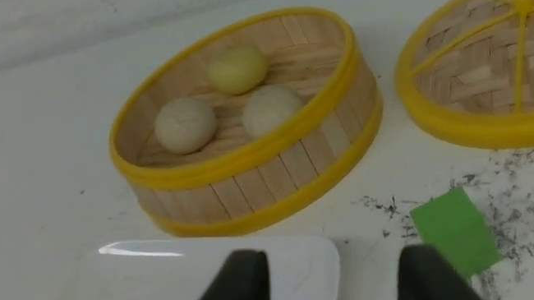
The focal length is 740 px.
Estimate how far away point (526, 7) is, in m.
0.500
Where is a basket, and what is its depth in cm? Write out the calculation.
Position in the image: (251, 188)
Edges: (133, 189), (365, 62)
Apparent span = √((365 − 133)² + (189 − 62)²) = 264 px
Real span ≈ 18.6 cm
Depth = focal length × real span / apparent span = 740 × 18.6 / 264 = 52.1 cm
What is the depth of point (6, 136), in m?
0.823
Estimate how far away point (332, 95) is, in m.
0.500
